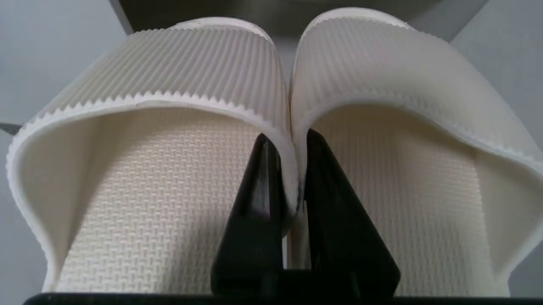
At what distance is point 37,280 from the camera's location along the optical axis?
0.35 meters

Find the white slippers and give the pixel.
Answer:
[170,169]
